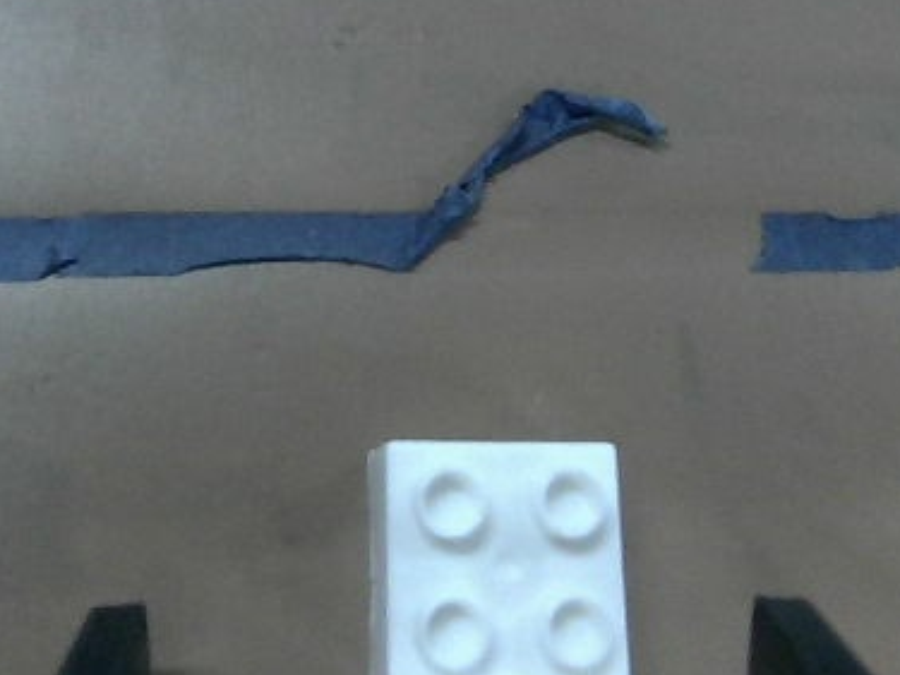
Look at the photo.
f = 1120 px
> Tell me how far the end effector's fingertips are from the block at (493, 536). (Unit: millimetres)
22 mm
